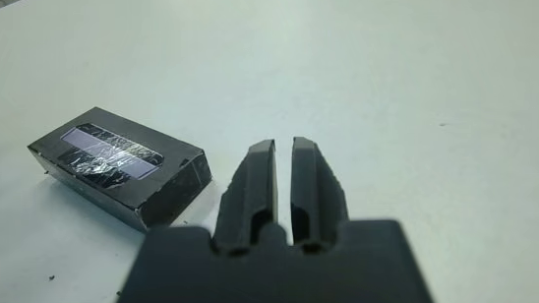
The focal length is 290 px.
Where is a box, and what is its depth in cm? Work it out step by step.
Position in the image: (138, 172)
Edge pixels: (95, 202), (143, 126)
Size in pixels = sqrt((143 - 95)^2 + (202 - 126)^2) = 90 px
Physical size ≈ 5.9 cm
Depth = focal length * physical size / size in pixels = 290 * 5.9 / 90 = 19.0 cm
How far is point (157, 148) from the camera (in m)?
0.193
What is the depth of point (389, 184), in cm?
18.2
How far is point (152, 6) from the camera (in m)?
0.498
